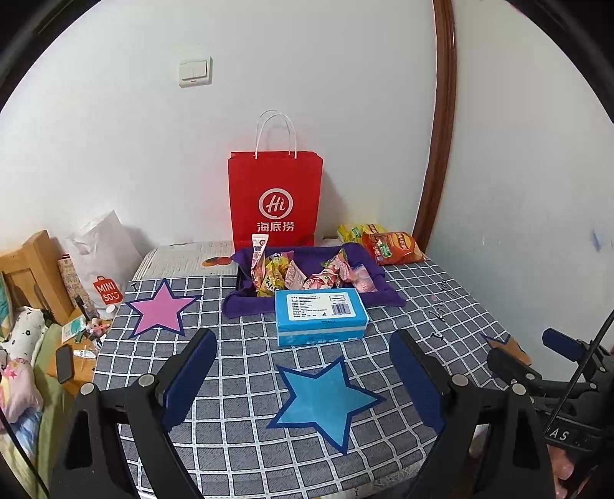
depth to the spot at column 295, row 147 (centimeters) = 60
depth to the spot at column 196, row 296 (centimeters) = 48
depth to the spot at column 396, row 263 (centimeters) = 64
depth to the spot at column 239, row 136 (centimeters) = 55
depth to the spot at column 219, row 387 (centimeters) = 31
